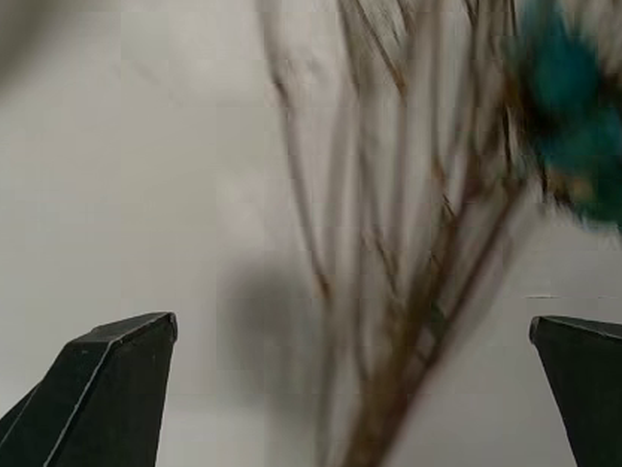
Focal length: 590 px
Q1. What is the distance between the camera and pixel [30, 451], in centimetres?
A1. 6 centimetres.

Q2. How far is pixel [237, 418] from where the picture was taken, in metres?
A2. 0.12 metres.

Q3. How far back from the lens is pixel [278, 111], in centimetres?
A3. 13 centimetres.

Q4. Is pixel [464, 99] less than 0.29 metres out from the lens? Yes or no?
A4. Yes.

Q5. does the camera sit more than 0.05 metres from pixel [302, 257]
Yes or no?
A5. Yes.

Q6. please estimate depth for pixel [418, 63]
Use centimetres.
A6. 13 centimetres.

